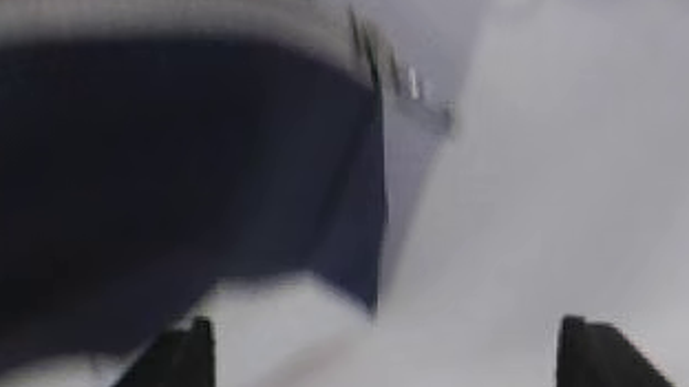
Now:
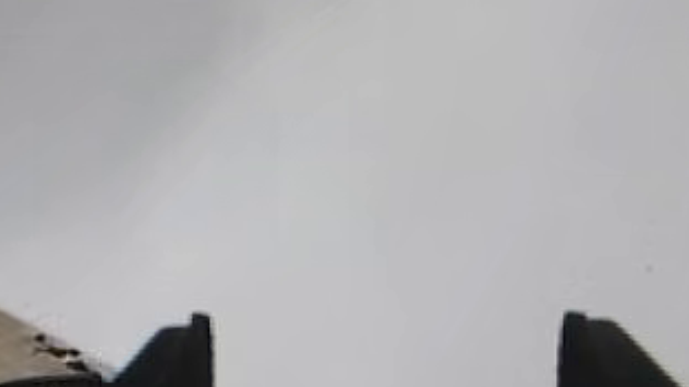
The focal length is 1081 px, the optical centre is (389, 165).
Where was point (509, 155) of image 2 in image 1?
out of view
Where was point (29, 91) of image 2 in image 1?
out of view
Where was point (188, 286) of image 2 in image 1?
out of view
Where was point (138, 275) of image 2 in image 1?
out of view
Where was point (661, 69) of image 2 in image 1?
out of view
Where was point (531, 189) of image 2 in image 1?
out of view
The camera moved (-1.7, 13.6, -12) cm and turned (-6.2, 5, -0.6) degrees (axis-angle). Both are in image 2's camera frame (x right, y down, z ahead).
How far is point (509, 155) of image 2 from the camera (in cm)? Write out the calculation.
Same point in image 1: out of view, so can't triangulate
Estimated depth ≈ 41.3 cm
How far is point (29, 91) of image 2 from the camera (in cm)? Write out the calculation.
Same point in image 1: out of view, so can't triangulate
Estimated depth ≈ 43.5 cm
